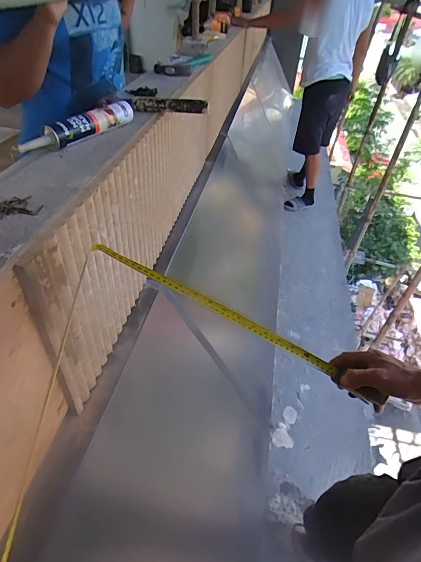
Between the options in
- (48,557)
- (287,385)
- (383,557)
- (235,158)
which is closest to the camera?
(383,557)

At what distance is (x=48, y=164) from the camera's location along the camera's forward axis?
27.29 inches

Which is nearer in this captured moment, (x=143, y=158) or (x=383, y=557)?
(x=383, y=557)

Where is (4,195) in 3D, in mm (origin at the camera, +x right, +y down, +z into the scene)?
(-336, -139, 582)

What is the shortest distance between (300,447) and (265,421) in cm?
17.1

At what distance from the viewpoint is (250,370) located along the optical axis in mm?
1584

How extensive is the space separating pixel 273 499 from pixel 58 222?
123.8cm

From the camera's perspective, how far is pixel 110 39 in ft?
3.228

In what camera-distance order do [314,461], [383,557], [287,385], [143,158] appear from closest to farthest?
[383,557] < [143,158] < [314,461] < [287,385]

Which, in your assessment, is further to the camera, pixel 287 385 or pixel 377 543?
pixel 287 385

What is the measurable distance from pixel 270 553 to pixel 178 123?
4.681ft

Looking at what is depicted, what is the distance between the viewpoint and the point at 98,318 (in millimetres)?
744

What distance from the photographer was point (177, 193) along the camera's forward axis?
4.102 ft

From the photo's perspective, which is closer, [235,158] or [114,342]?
[114,342]

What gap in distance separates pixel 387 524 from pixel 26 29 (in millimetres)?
1068

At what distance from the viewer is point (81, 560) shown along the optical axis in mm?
1082

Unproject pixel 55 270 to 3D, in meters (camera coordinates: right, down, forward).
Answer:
(-0.231, -0.016, 0.532)

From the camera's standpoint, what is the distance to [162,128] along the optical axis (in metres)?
0.932

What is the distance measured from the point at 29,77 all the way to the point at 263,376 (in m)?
1.348

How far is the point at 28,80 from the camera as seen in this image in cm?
88.0

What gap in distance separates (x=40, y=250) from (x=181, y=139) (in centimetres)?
81.7

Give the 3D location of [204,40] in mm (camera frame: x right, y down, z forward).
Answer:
(-24, -1052, 1564)

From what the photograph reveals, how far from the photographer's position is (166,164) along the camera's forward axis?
1.029 meters
